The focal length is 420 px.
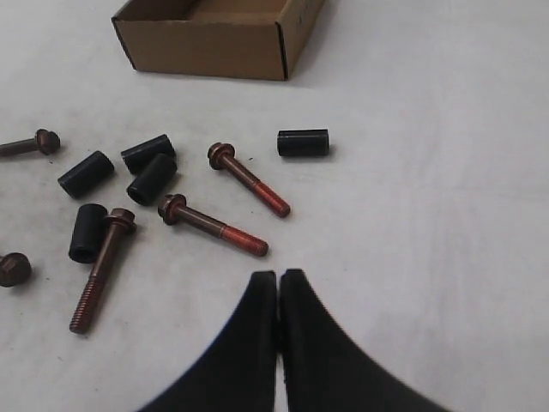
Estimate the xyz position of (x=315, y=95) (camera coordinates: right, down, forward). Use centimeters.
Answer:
(2.9, -7.1, 32.4)

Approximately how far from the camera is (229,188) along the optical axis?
27.4 cm

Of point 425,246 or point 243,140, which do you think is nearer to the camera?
point 425,246

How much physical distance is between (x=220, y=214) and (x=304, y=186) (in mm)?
55

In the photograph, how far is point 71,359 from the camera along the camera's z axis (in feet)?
0.699

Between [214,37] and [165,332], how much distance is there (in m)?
0.222

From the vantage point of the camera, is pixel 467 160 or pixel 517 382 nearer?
pixel 517 382

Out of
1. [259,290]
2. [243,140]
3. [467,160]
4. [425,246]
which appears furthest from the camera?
[243,140]

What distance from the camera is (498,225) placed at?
0.229 m

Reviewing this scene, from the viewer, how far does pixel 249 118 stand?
317 mm

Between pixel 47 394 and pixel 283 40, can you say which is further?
pixel 283 40

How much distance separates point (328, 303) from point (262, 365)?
0.138 meters

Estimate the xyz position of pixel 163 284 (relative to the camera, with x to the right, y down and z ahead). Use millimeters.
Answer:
(-63, 53, 234)

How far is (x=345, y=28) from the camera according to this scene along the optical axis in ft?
1.247

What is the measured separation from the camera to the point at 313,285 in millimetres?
221

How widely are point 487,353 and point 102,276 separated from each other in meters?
0.199

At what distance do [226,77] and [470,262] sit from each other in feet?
0.779

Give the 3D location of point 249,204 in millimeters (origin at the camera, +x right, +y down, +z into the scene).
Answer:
(-18, 11, 263)

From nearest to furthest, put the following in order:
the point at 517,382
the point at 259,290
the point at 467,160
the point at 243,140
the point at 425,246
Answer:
the point at 259,290 → the point at 517,382 → the point at 425,246 → the point at 467,160 → the point at 243,140

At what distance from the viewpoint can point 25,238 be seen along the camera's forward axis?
270 millimetres

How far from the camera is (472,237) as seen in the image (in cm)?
22.7

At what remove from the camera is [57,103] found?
365 mm

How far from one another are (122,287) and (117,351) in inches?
1.44
